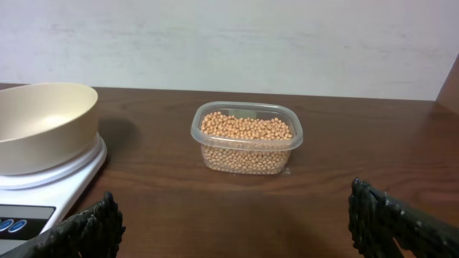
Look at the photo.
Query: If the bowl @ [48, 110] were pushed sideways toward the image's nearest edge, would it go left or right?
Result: Left.
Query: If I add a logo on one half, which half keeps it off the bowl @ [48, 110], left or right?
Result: Right.
